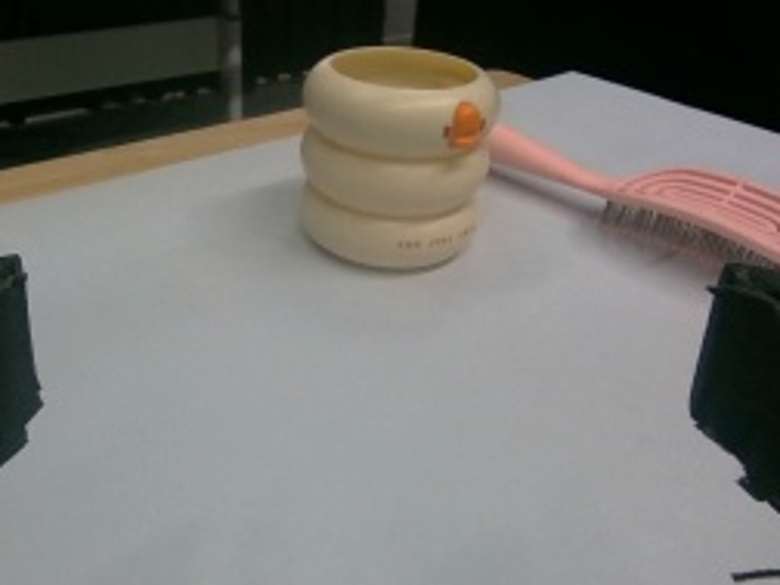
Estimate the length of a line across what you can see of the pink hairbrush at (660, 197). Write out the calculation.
True span ≈ 4.2 cm
Edges: (651, 238), (667, 172)
Apparent span = √((667 - 651)² + (238 - 172)²) = 68 px
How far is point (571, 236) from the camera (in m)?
0.407
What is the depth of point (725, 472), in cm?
25.4
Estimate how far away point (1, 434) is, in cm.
8.0
